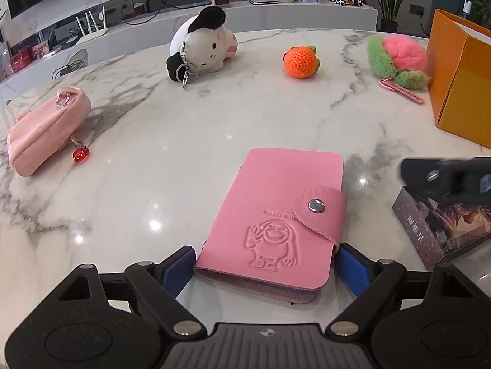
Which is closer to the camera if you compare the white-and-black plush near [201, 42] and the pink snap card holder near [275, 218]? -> It's the pink snap card holder.
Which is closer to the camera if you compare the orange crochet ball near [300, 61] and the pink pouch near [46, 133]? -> It's the pink pouch.
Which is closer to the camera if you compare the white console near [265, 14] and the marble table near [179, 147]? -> It's the marble table.
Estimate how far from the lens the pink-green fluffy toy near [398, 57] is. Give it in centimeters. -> That's 29.3 cm.
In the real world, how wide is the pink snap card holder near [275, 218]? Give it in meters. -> That'd be about 0.072 m.
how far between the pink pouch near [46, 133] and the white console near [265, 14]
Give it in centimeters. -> Around 140.7 cm.
